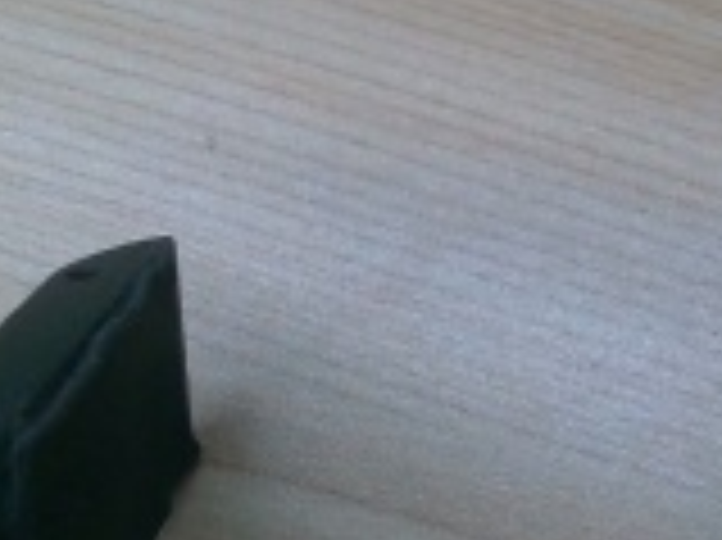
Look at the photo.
Q: Which has the larger distance to the camera, the spot at pixel <665, 442> or the spot at pixel <252, 115>?
A: The spot at pixel <252, 115>.
Q: At what distance from the camera does the spot at pixel <583, 265> appear? In inches, please.
A: Around 4.4 inches.
Q: Where along the depth axis is the spot at pixel <2, 279>, counting from the camera? In inches, please.
A: Around 4.6 inches.
Q: Depth estimate for the spot at pixel <651, 351>, please. In inches, please.
A: Around 4.1 inches.
Q: what is distance of the spot at pixel <669, 260> to the camera
In inches, please.
A: Around 4.3 inches.
